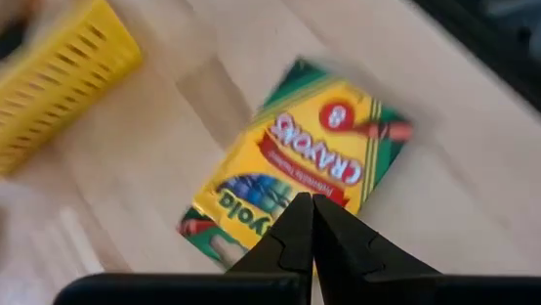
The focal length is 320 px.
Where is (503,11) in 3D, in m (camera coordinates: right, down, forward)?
(0.125, -0.076, 0.165)

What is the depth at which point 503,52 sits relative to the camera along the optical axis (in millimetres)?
159

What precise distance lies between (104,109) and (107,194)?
0.05 metres

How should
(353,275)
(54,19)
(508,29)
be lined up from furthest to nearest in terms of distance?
(54,19), (508,29), (353,275)

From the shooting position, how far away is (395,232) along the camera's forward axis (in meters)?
0.15

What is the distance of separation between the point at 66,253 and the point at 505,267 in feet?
0.75

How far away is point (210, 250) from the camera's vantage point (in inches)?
6.52

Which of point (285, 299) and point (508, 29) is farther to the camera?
point (508, 29)

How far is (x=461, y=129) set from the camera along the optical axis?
15.5 centimetres

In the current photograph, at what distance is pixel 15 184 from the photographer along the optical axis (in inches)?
7.91

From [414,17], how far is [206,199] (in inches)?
5.94

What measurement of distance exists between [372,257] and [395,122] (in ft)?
0.34

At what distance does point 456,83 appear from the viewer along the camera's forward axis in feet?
0.53

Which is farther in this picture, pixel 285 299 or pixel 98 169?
pixel 98 169

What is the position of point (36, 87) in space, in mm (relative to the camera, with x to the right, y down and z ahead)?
(-124, -34, 171)

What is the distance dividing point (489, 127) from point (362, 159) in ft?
0.22

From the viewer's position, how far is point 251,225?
155 millimetres

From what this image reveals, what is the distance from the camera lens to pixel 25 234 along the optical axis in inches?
7.53

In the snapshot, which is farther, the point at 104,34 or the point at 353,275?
the point at 104,34

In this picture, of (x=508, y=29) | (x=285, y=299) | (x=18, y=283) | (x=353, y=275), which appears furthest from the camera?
(x=18, y=283)

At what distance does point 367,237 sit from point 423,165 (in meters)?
0.10

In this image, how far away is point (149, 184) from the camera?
0.598ft

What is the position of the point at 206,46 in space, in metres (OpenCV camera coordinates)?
(-0.039, -0.065, 0.196)
